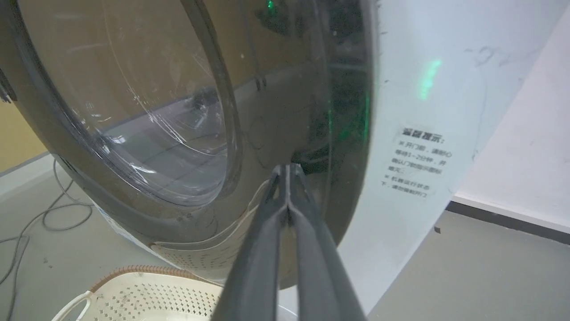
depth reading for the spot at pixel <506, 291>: 20.6 inches
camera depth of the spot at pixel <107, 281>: 14.7 inches
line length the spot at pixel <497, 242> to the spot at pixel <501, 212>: 3.7 inches
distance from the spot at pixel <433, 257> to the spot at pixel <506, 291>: 7.2 inches
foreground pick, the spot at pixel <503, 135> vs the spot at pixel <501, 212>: the spot at pixel <503, 135>
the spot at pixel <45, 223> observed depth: 24.4 inches
